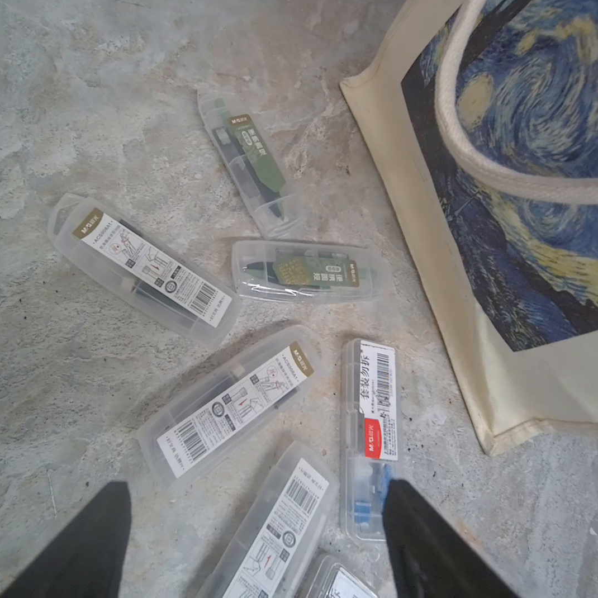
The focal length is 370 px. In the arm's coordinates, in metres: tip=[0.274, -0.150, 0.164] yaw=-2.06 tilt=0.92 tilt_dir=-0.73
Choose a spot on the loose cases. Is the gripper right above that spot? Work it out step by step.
Loose cases: at (140, 271)
Spot straight below the gripper: (184, 470)
Error right in the image ≈ -0.041 m
Error up in the image ≈ 0.118 m
Image right, in the arm's axes = (cos(yaw), sin(yaw)) = (cos(-2.06), sin(-2.06)) = (-0.470, -0.883)
Image up, in the arm's axes = (-sin(yaw), cos(yaw)) = (0.883, -0.470)
Move = error right × image right + error up × image up = -0.041 × (-0.470, -0.883) + 0.118 × (0.883, -0.470) = (0.123, -0.019) m
Goal = tip + move = (0.274, -0.150) + (0.123, -0.019) = (0.397, -0.169) m
Length of the move = √(0.123² + (-0.019)²) = 0.124 m
Lined up (within 0.02 m)? 0.124 ≥ 0.02, so no
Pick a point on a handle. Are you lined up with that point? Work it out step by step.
Handle: at (553, 182)
Spot straight below the gripper: (184, 470)
Error right in the image ≈ 0.144 m
Error up in the image ≈ 0.120 m
Image right, in the arm's axes = (cos(yaw), sin(yaw)) = (cos(-2.06), sin(-2.06)) = (-0.470, -0.883)
Image up, in the arm's axes = (-sin(yaw), cos(yaw)) = (0.883, -0.470)
Move = error right × image right + error up × image up = 0.144 × (-0.470, -0.883) + 0.120 × (0.883, -0.470) = (0.038, -0.184) m
Goal = tip + move = (0.274, -0.150) + (0.038, -0.184) = (0.312, -0.334) m
Length of the move = √(0.038² + (-0.184)²) = 0.188 m
Lined up (within 0.02 m)? 0.188 ≥ 0.02, so no
